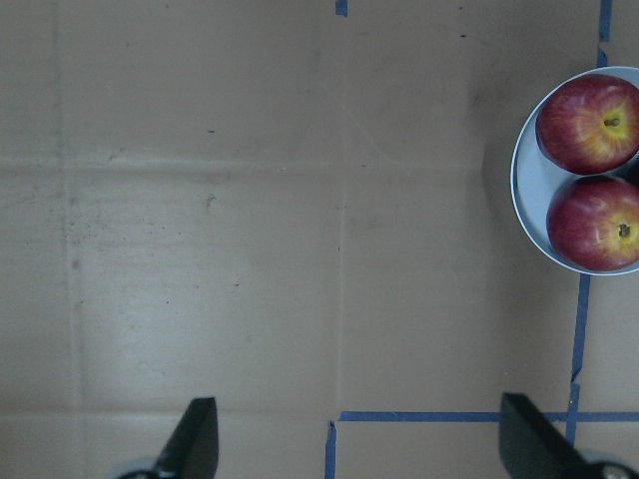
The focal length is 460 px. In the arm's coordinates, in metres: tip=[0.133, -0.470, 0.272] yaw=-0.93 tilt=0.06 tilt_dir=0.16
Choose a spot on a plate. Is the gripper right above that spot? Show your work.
Plate: at (535, 177)
Going straight down, the gripper lands at: (329, 287)
Offset right in the picture ≈ 0.187 m
Offset up in the picture ≈ 0.097 m
Picture right, in the arm's axes = (cos(yaw), sin(yaw)) = (cos(-0.93), sin(-0.93)) = (0.598, -0.802)
Picture up, in the arm's axes = (-sin(yaw), cos(yaw)) = (0.802, 0.598)
Move = offset right × picture right + offset up × picture up = 0.187 × (0.598, -0.802) + 0.097 × (0.802, 0.598) = (0.190, -0.092) m
Target = tip + move = (0.133, -0.470) + (0.190, -0.092) = (0.323, -0.562) m
Distance to move = √(0.190² + (-0.092)²) = 0.211 m
Lined up (within 0.02 m)? 0.211 ≥ 0.02, so no
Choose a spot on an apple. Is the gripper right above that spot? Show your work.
Apple: at (586, 125)
Going straight down, the gripper lands at: (329, 287)
Offset right in the picture ≈ 0.196 m
Offset up in the picture ≈ 0.131 m
Picture right, in the arm's axes = (cos(yaw), sin(yaw)) = (cos(-0.93), sin(-0.93)) = (0.598, -0.802)
Picture up, in the arm's axes = (-sin(yaw), cos(yaw)) = (0.802, 0.598)
Move = offset right × picture right + offset up × picture up = 0.196 × (0.598, -0.802) + 0.131 × (0.802, 0.598) = (0.222, -0.079) m
Target = tip + move = (0.133, -0.470) + (0.222, -0.079) = (0.355, -0.549) m
Distance to move = √(0.222² + (-0.079)²) = 0.236 m
Lined up (within 0.02 m)? 0.236 ≥ 0.02, so no
